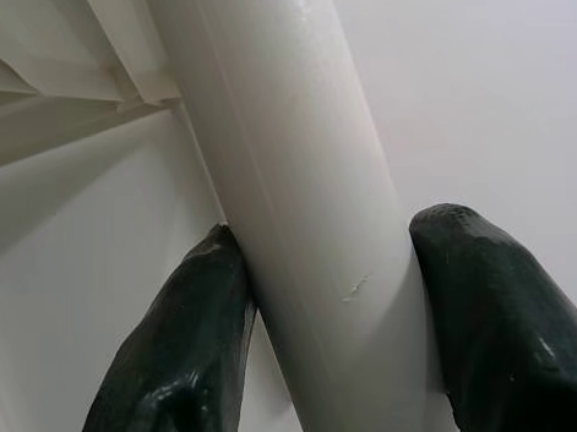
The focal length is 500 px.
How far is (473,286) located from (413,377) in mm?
19

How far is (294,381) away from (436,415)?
0.023 meters

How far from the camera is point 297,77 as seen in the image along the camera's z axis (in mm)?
73

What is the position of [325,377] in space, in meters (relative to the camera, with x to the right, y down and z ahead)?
(0.006, 0.025, 0.079)

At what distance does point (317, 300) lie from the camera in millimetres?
78

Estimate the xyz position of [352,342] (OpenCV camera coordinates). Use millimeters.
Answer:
(10, 19, 77)

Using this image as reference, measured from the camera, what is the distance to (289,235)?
0.252 ft

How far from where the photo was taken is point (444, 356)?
2.95 inches

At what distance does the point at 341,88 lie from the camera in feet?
0.252

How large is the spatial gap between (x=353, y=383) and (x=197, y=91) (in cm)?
5.2

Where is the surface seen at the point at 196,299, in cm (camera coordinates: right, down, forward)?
(-1.3, 1.1, 6.9)

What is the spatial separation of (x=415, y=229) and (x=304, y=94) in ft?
0.096

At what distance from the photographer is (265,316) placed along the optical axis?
84 millimetres

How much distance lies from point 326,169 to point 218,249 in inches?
0.85

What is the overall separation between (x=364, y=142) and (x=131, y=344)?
0.046 metres

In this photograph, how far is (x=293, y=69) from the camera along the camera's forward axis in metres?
0.073

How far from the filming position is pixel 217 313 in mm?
69

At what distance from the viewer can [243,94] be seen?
0.243ft
